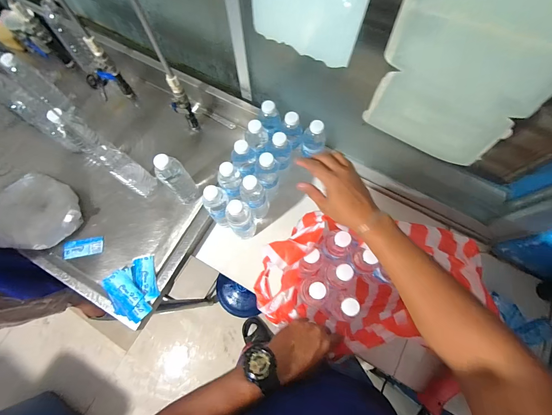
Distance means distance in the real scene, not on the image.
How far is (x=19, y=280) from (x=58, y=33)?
0.70 m

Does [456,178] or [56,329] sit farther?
[56,329]

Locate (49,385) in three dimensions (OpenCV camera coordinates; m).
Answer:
(-1.061, 0.830, 1.289)

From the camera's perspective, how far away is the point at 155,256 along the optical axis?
0.71 meters

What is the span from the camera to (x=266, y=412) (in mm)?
403

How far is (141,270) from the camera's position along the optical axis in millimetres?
690

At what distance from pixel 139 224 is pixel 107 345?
98.8cm

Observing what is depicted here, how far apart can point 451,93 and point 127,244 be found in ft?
2.60

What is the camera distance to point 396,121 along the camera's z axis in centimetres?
56.9

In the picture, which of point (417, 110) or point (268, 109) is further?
point (268, 109)

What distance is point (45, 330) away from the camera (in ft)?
4.75

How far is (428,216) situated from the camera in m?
0.78

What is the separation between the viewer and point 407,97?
0.50 m

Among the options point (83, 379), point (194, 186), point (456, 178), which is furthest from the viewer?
point (83, 379)

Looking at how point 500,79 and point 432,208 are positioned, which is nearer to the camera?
point 500,79

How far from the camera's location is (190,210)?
739 millimetres

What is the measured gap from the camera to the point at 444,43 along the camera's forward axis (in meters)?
0.40

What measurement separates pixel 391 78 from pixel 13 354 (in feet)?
6.69

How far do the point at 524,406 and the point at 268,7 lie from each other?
2.086ft

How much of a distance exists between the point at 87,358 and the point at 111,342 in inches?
4.57

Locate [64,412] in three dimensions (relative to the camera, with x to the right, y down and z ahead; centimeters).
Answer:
(-94.5, 91.4, 123.1)

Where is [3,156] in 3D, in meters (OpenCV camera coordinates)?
(-0.780, -0.145, 0.780)

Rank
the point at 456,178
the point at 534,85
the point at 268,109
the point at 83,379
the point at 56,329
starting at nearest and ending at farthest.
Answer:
the point at 534,85 → the point at 268,109 → the point at 456,178 → the point at 83,379 → the point at 56,329
